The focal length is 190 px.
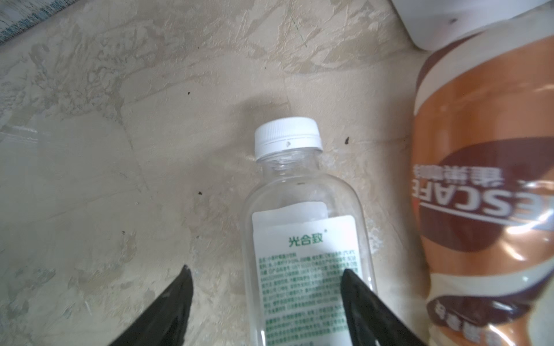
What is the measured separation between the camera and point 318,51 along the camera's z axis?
149 millimetres

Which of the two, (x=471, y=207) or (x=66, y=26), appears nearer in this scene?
(x=471, y=207)

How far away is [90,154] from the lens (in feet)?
0.567

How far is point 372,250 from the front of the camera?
0.129 meters

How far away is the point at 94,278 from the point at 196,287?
3.53 inches

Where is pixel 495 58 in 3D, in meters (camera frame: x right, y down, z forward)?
(0.096, -0.042, 0.081)

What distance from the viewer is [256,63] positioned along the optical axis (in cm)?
15.6

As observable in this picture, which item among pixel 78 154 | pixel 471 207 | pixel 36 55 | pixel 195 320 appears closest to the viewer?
pixel 471 207

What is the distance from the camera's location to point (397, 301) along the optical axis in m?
0.124

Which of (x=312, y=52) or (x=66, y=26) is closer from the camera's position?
(x=312, y=52)

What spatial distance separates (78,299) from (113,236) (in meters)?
0.056

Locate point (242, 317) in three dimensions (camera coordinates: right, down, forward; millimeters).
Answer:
(-17, 100, 138)

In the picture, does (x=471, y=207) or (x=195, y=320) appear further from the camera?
(x=195, y=320)

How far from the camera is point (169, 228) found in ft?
0.505

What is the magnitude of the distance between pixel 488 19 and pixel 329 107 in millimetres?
99

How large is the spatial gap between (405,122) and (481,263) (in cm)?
8.6

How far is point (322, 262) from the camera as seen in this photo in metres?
0.092

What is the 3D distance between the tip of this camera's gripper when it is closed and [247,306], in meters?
0.062

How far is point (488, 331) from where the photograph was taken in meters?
0.080

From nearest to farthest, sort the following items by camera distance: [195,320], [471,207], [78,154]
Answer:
[471,207], [195,320], [78,154]

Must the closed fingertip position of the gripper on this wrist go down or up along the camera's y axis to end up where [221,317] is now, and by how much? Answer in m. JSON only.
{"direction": "down", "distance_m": 0.051}

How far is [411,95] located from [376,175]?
5.9cm

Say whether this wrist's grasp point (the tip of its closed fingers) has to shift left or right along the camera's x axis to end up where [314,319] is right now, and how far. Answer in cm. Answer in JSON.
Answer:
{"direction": "right", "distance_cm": 2.3}

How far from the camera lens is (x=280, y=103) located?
150 mm

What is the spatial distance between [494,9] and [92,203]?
304mm

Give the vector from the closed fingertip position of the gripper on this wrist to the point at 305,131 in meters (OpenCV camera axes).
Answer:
(0.022, -0.069, 0.010)

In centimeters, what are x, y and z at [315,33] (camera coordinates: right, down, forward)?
(3.9, -9.8, 15.1)
